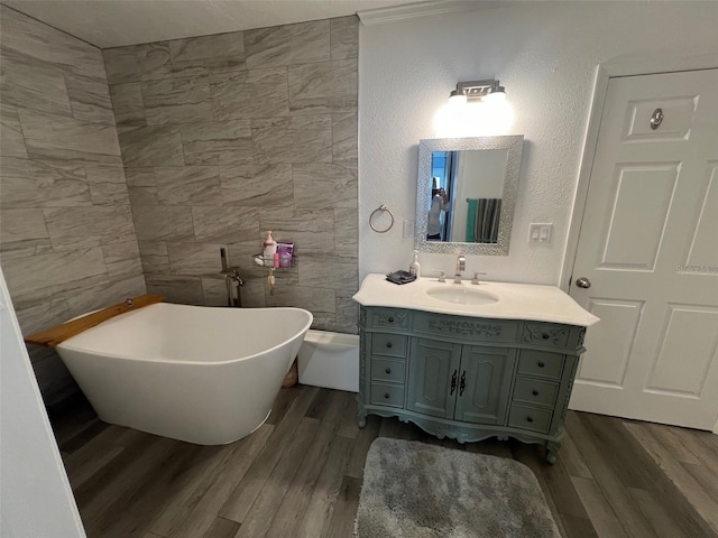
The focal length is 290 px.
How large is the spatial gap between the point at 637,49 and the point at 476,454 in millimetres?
2283

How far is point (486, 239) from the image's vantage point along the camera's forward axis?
6.13 ft

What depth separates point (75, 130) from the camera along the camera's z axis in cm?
198

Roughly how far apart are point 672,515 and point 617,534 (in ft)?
1.08

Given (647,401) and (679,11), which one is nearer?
(679,11)

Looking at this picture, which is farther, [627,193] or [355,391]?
[355,391]

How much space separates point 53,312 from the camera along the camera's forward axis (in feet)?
6.34

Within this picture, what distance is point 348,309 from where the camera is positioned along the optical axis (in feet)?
7.22

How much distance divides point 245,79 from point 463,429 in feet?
8.47

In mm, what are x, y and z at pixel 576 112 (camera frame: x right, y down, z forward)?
(1198, -864, 1626)

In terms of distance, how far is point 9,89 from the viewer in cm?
166

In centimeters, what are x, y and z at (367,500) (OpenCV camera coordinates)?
(4, 110, 140)

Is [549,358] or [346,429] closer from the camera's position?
[549,358]

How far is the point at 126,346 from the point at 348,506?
5.79 ft

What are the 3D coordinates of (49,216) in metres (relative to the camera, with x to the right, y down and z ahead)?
(-1.97, -0.33, 1.87)

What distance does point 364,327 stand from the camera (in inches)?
65.3

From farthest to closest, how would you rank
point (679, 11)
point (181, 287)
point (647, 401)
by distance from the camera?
point (181, 287) → point (647, 401) → point (679, 11)

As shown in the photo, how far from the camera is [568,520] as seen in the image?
133 cm

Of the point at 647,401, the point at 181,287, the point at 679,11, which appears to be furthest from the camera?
the point at 181,287

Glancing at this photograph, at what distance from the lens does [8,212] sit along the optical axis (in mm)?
1692

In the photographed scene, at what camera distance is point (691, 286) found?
166 cm

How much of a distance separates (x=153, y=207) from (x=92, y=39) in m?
1.13

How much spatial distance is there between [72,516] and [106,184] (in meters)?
2.16
